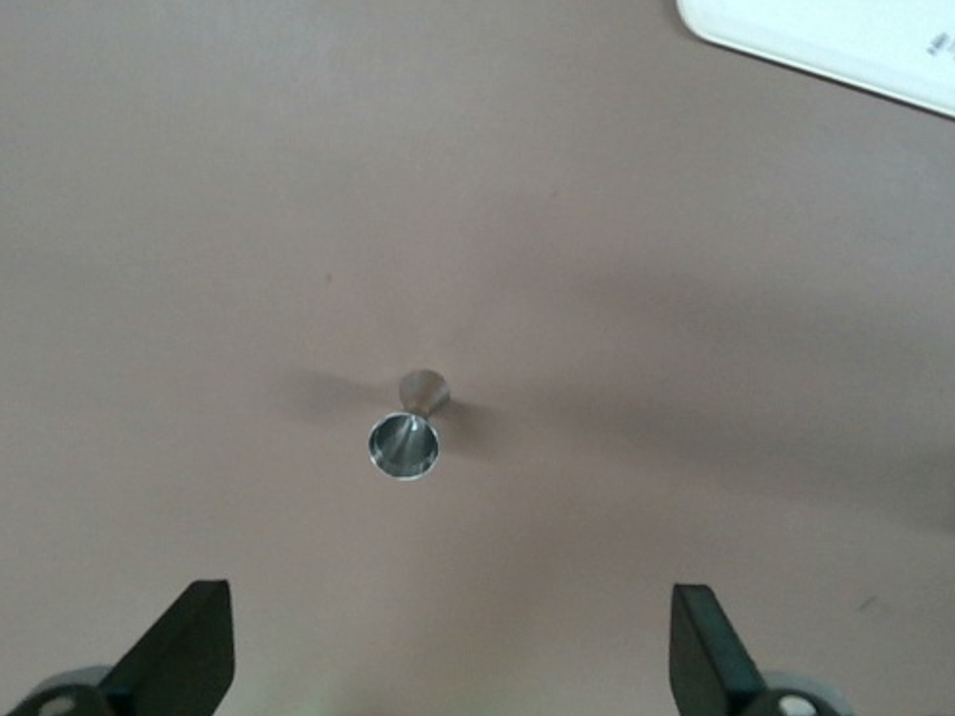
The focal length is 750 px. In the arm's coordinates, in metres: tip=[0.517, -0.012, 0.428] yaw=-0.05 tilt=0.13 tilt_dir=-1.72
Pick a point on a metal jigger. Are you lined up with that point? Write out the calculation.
Metal jigger: at (404, 442)
Where the gripper would land: (491, 306)
Offset right in the picture ≈ -0.059 m
Offset up in the picture ≈ -0.076 m
Picture right, in the arm's axes = (cos(yaw), sin(yaw)) = (cos(-0.05), sin(-0.05)) = (0.999, -0.050)
Picture up, in the arm's axes = (-sin(yaw), cos(yaw)) = (0.050, 0.999)
Move = offset right × picture right + offset up × picture up = -0.059 × (0.999, -0.050) + (-0.076) × (0.050, 0.999) = (-0.063, -0.073) m
Goal = tip + move = (0.517, -0.012) + (-0.063, -0.073) = (0.454, -0.085) m
Length of the move = √((-0.063)² + (-0.073)²) = 0.096 m
Lined up (within 0.02 m)? 0.096 ≥ 0.02, so no
